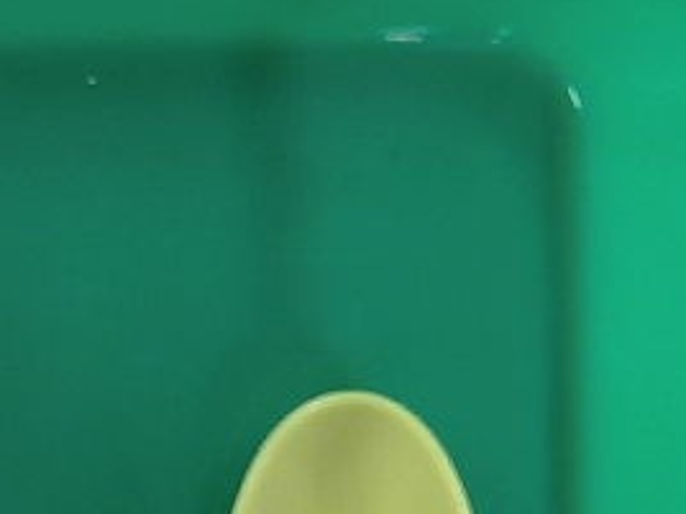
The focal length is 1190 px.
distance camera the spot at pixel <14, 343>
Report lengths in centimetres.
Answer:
Approximately 14.6 centimeters.
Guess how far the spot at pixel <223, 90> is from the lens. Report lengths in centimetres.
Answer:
Approximately 14.9 centimeters.
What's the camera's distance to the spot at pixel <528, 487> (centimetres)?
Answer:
Approximately 15.9 centimeters.
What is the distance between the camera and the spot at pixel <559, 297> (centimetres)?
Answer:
Approximately 15.7 centimeters.
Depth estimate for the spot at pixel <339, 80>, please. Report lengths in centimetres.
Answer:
Approximately 15.1 centimeters.
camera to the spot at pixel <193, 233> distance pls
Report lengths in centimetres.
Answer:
Approximately 14.9 centimeters.
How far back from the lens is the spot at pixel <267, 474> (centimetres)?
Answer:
Approximately 14.4 centimeters.
